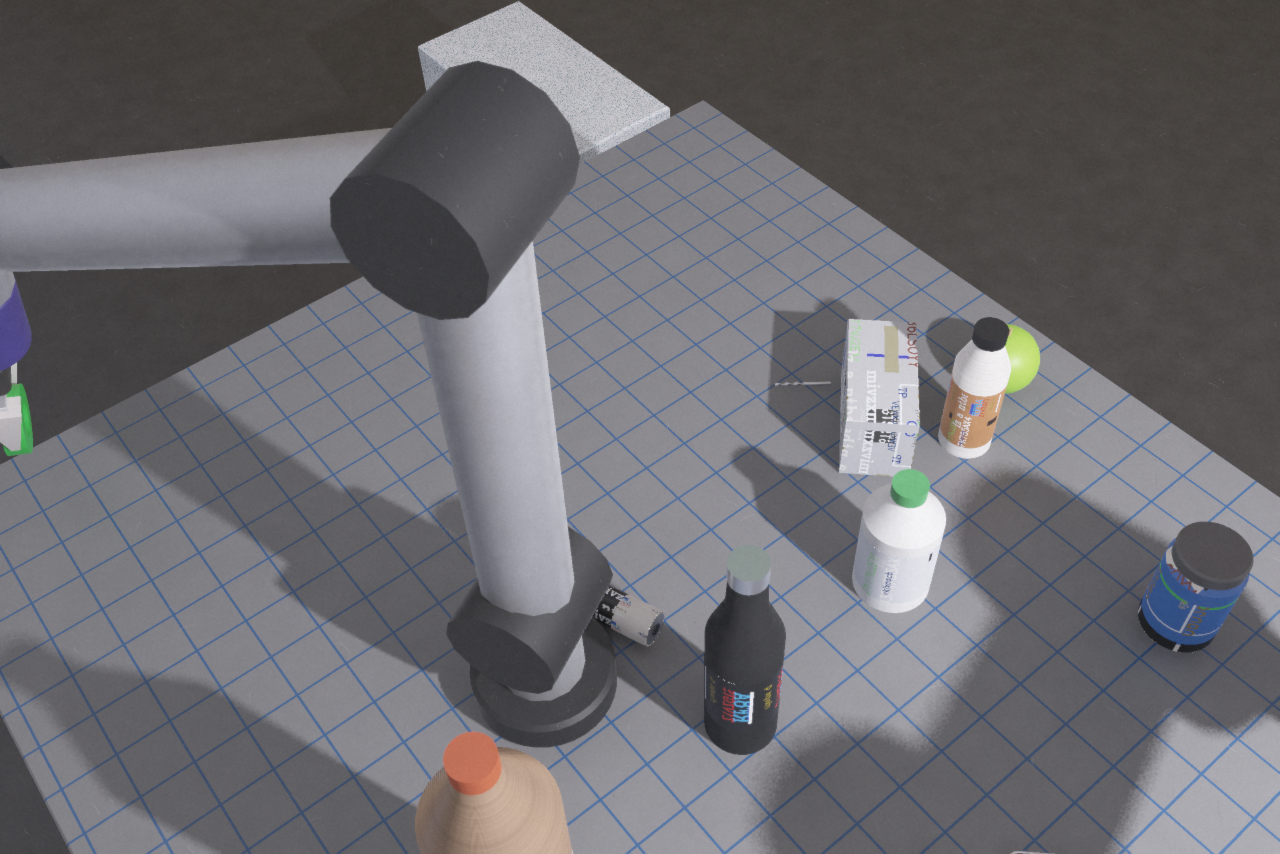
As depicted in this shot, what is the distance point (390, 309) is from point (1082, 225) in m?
1.771

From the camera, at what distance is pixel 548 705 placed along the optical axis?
1.006 m

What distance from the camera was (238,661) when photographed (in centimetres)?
108.3

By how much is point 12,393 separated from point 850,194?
6.408 feet

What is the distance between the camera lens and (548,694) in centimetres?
100.1

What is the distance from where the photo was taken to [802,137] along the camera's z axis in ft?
9.366

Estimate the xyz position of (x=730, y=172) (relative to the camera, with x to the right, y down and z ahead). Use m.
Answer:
(0.107, -0.302, 1.487)

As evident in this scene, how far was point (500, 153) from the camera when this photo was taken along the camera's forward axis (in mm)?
617

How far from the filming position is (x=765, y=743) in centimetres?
100.9

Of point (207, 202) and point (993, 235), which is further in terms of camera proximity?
point (993, 235)

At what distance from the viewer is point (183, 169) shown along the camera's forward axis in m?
0.725

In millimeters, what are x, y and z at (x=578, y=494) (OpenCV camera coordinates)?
(-58, 64, 1186)

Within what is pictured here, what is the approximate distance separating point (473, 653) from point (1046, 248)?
197.5 cm

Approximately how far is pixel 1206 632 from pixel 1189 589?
0.061 metres

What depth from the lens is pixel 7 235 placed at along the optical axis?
2.698 ft

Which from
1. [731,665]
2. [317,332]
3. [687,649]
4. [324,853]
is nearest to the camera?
[731,665]

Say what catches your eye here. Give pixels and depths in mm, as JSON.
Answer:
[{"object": "box", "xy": [879, 397], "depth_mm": 1147}, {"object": "jar", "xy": [1195, 586], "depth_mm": 987}]
